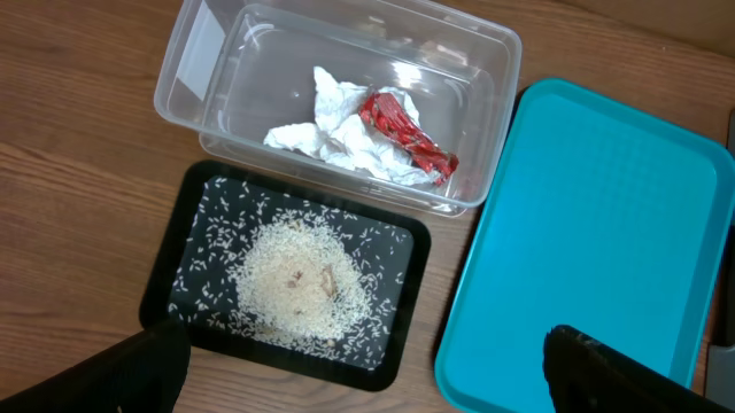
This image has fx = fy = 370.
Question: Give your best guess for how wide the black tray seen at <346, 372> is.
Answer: 199 mm wide.

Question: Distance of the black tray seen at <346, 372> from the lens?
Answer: It's 417 mm away.

